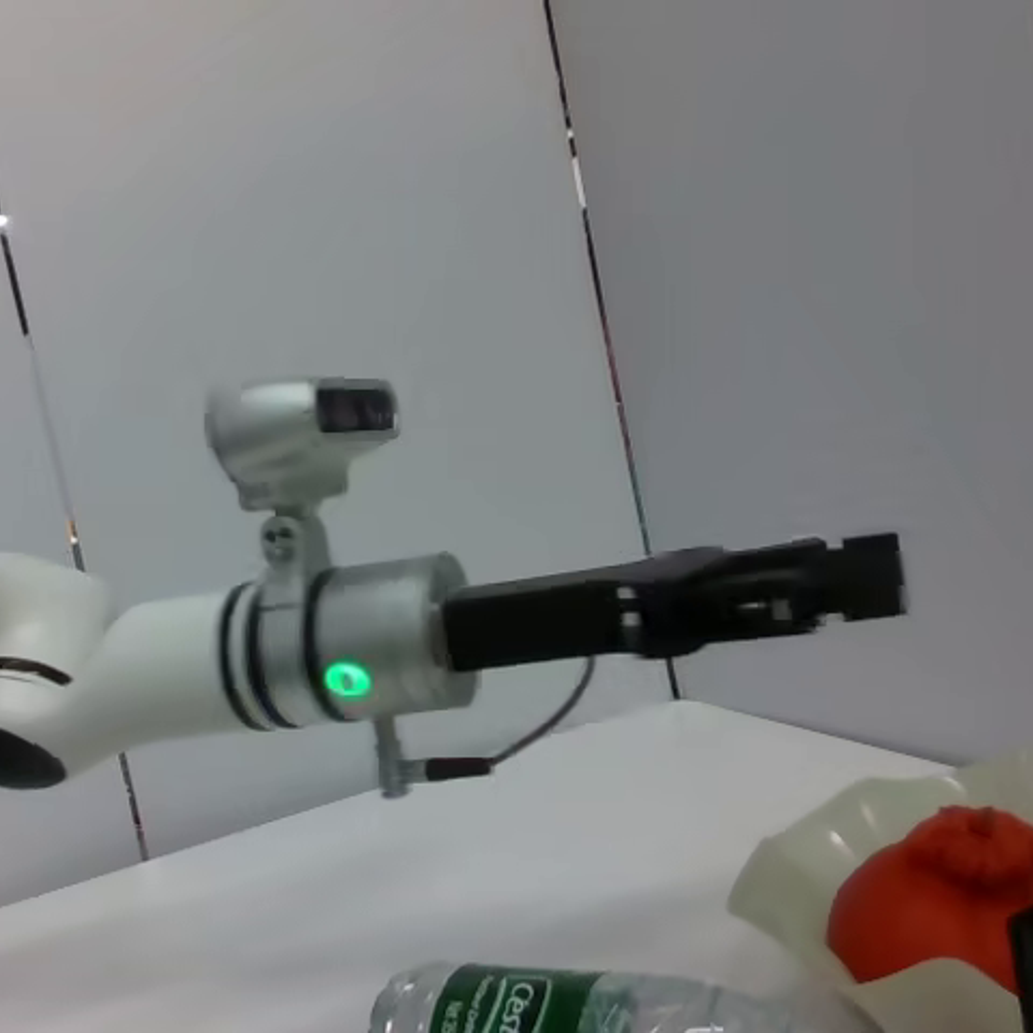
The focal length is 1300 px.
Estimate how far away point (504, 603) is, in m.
0.470
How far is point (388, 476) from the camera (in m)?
0.893
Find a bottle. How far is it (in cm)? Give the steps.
Position in the image: (429, 999)
Opposite edges: (379, 997), (747, 997)
Apparent size = 747 - 379 = 368 px
True size ≈ 12.5 cm
Depth = focal length * true size / apparent size = 1300 * 12.5 / 368 = 44.2 cm
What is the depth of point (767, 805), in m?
0.713
